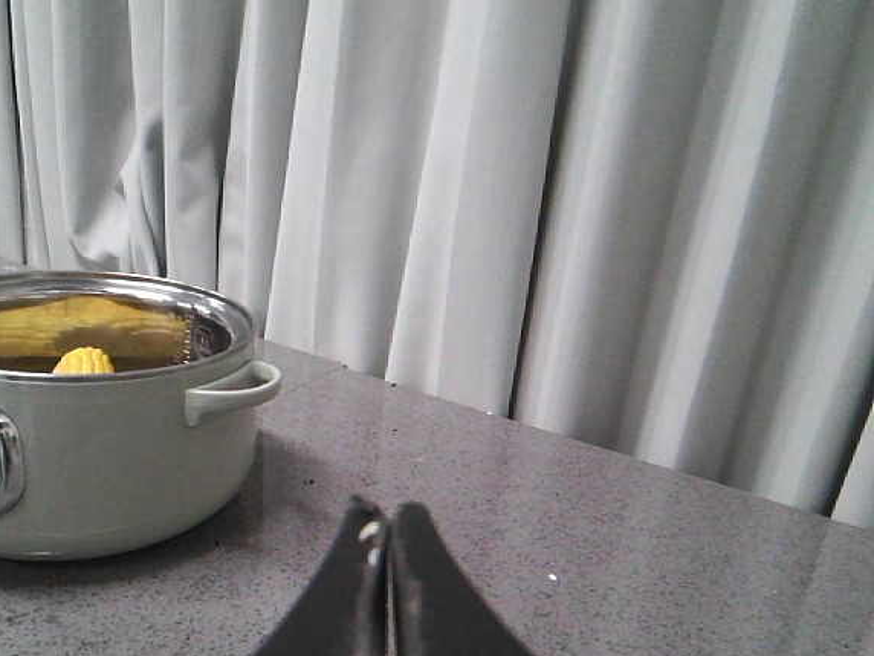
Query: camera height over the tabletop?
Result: The camera is at 31 centimeters.
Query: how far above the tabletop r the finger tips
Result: The drop is 24 centimeters.
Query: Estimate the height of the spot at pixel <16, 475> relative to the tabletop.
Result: Its height is 8 centimeters.
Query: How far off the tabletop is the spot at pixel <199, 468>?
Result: It's 6 centimeters up.
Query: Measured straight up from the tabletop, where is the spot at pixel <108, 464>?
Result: It's 8 centimeters up.
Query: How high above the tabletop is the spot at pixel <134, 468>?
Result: Its height is 8 centimeters.
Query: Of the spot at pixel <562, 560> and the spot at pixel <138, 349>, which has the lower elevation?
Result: It's the spot at pixel <562, 560>.
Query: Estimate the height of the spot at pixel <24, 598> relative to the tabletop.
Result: It's 0 centimeters up.
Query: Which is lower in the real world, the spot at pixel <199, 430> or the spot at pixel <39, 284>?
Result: It's the spot at pixel <199, 430>.
